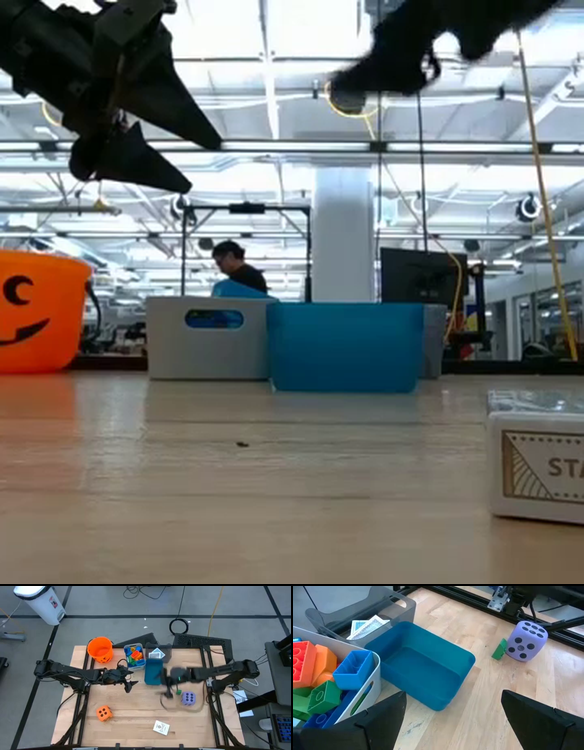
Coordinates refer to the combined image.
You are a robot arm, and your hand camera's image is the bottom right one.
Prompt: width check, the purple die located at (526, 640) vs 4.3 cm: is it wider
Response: Yes

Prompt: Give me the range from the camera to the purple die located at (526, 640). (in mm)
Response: Roughly 375 mm from the viewpoint.

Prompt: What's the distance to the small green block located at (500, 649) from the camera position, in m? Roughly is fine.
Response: Maybe 0.38 m.

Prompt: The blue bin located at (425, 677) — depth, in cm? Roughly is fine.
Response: That's 33 cm.

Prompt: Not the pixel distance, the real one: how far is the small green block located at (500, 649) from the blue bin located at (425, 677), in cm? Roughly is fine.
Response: I'd say 21 cm.

